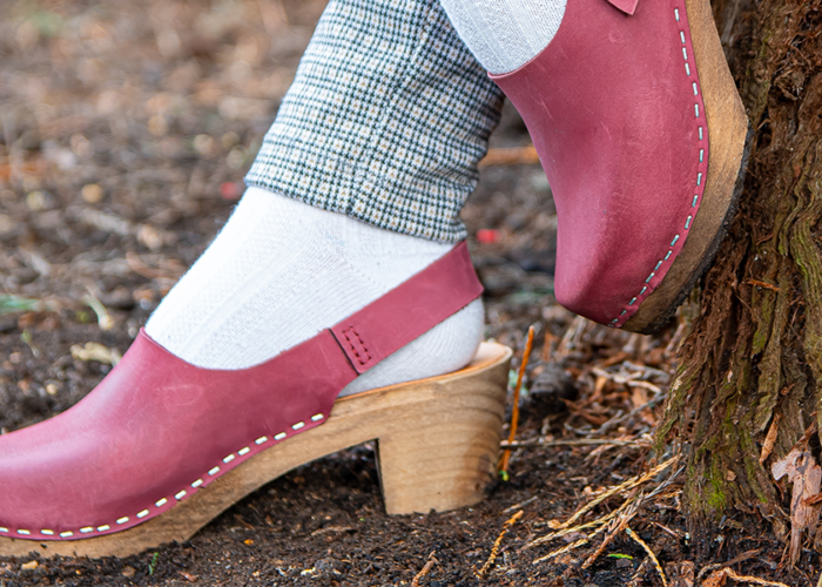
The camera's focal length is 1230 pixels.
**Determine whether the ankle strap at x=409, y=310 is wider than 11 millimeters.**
Yes.

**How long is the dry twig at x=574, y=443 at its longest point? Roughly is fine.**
Approximately 69 millimeters.

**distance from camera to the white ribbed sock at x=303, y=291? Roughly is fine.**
Approximately 552 millimeters.

